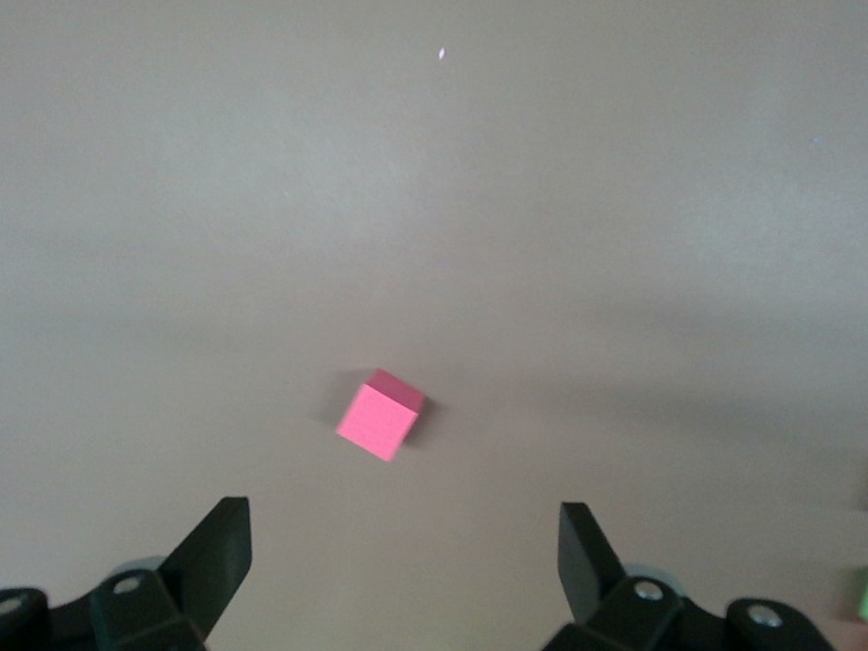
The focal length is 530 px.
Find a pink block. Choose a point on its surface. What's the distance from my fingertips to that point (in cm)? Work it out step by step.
Where the fingertips would meet: at (405, 530), depth: about 16.4 cm
Pink block: at (384, 410), depth: about 51.4 cm
Ahead = object depth - fingertip depth = 51.4 - 16.4 = 35.0 cm
Right of the fingertips: about -4.2 cm
Down from the fingertips: about 1.5 cm
Straight-line distance = sqrt(ahead^2 + right^2 + down^2) = sqrt(35.0^2 + (-4.2)^2 + 1.5^2) = 35.3 cm
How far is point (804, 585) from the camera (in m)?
0.562
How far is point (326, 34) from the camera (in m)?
0.511
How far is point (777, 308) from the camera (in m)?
0.515
